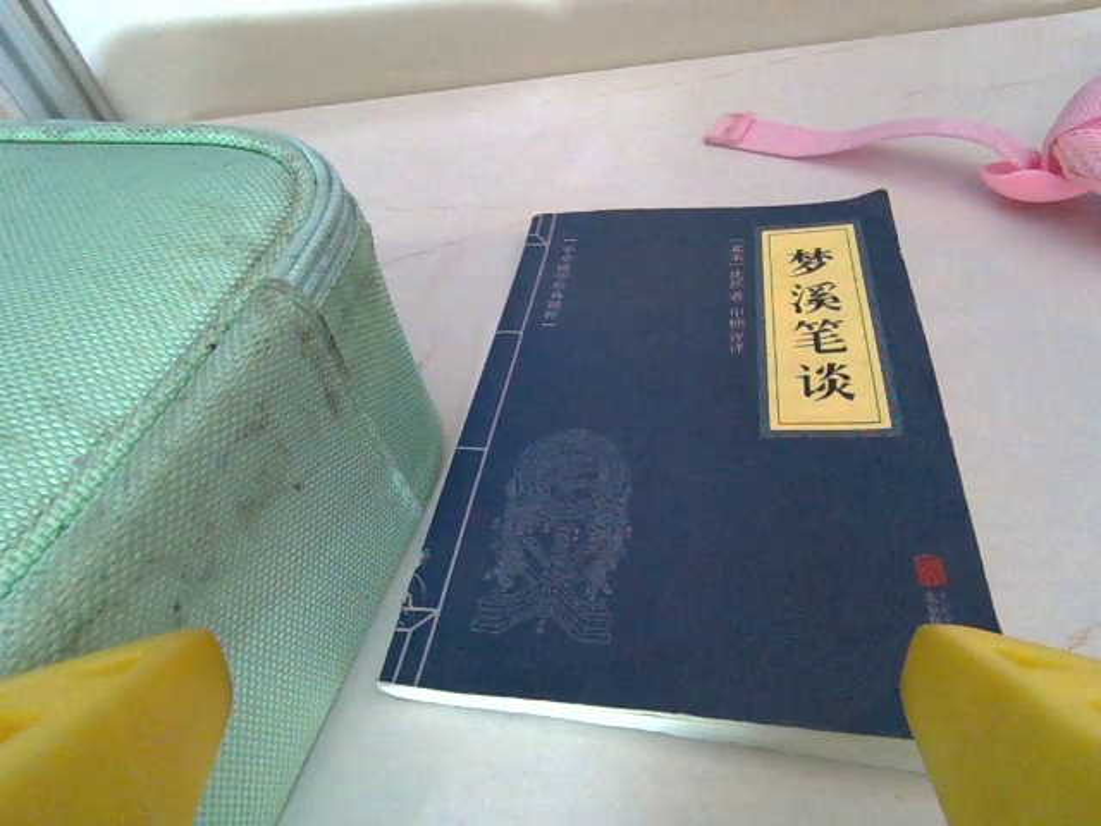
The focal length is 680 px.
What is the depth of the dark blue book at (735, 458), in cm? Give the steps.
Physical size: about 12.9 cm
Opposite edges: (467, 420), (961, 490)
Apparent size = sqrt((961 - 467)^2 + (490 - 420)^2) = 499 px
Distance from the camera = focal length * physical size / apparent size = 680 * 12.9 / 499 = 17.6 cm
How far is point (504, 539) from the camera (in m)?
0.172
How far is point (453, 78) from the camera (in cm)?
41.8
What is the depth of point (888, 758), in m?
0.133
